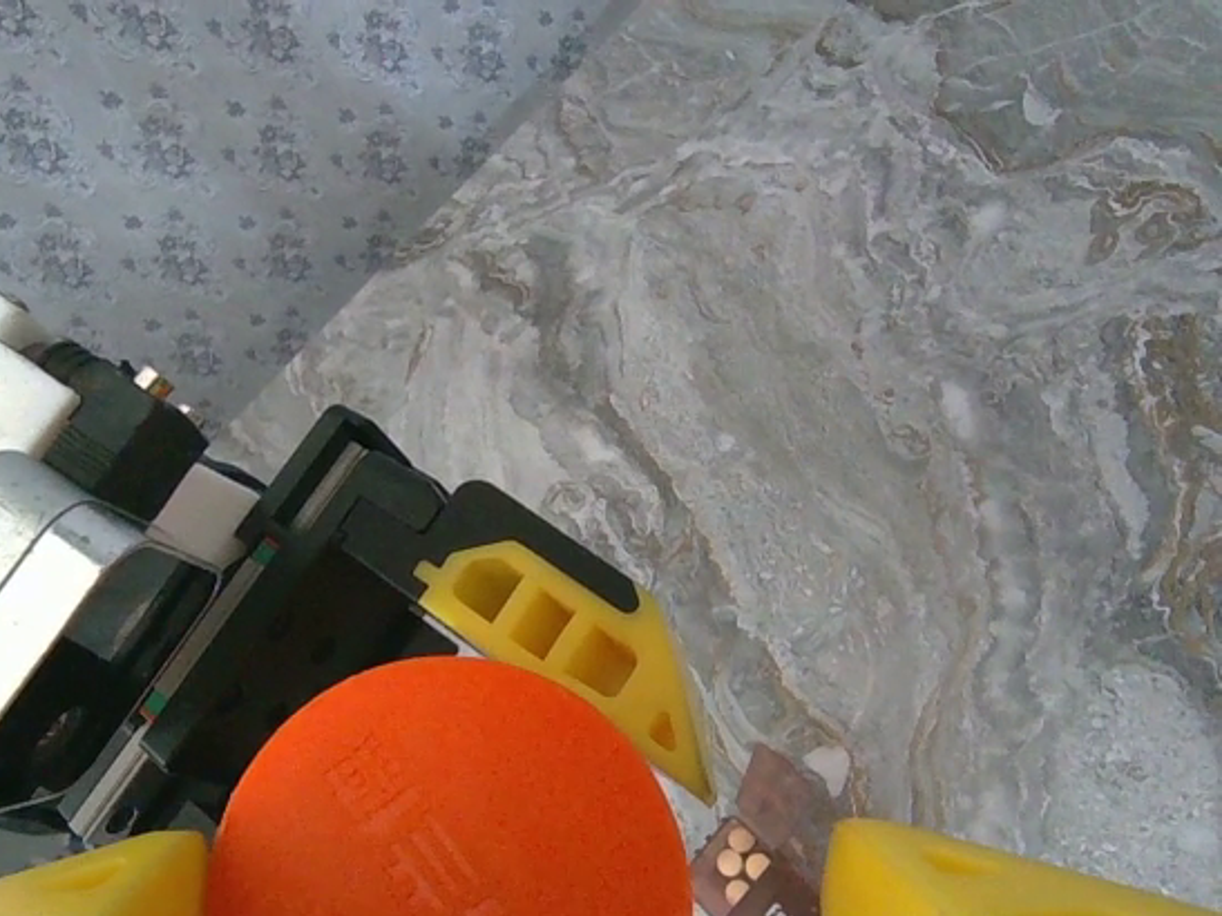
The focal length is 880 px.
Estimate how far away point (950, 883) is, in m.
0.074
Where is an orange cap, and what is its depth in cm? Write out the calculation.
Pixel: (450, 888)
Endpoints: (211, 864), (684, 864)
Size in pixels = 684 - 211 = 473 px
Actual size ≈ 4.7 cm
Depth = focal length * actual size / size in pixels = 880 * 4.7 / 473 = 8.7 cm
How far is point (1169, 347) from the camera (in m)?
0.374
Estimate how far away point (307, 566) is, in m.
0.164
